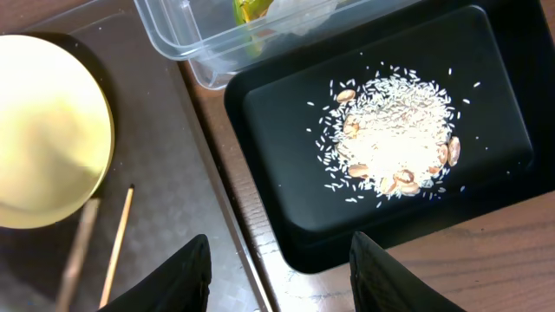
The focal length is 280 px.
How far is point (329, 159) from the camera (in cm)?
27.8
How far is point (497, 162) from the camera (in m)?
0.272
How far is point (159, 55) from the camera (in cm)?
27.9
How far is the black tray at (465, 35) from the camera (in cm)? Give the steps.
Actual span: about 19.6 cm
Edge pixels: (371, 23), (443, 227)
Span in the image = sqrt((443 - 371)^2 + (227 - 23)^2) = 216 px
Depth = focal length * actual span / span in the image = 280 * 19.6 / 216 = 25.4 cm
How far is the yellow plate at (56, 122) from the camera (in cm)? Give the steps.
Actual span: about 17.2 cm
Edge pixels: (56, 46), (56, 221)
Span in the image = 221 - 46 = 175 px
Depth = focal length * actual span / span in the image = 280 * 17.2 / 175 = 27.5 cm
